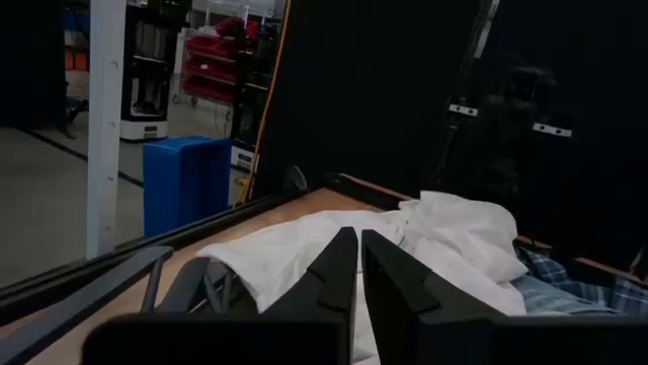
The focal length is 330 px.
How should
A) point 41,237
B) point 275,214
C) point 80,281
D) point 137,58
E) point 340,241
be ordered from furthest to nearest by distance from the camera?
point 137,58
point 41,237
point 275,214
point 80,281
point 340,241

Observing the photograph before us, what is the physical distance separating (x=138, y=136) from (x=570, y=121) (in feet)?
11.770

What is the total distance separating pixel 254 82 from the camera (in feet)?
9.950

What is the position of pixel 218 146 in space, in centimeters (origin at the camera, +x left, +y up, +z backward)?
(56.3, 20.5, -170.0)

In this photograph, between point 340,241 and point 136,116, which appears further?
point 136,116

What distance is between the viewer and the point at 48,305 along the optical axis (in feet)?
0.994

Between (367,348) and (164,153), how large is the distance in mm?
1386

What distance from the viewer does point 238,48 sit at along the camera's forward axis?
2.759 m

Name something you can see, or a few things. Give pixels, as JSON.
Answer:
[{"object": "hangers", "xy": [152, 284]}]

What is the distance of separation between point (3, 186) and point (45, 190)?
0.662 feet

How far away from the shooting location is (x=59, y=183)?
2.095 metres

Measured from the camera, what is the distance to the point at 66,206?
185.3cm

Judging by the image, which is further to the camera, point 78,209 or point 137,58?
point 137,58

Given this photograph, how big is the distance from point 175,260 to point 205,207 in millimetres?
1340

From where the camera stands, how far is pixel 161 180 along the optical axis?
1.469 m

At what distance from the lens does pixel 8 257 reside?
4.524ft

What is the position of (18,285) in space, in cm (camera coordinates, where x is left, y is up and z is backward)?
(28.4, -9.2, -30.0)

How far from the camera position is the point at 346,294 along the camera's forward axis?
0.207 feet
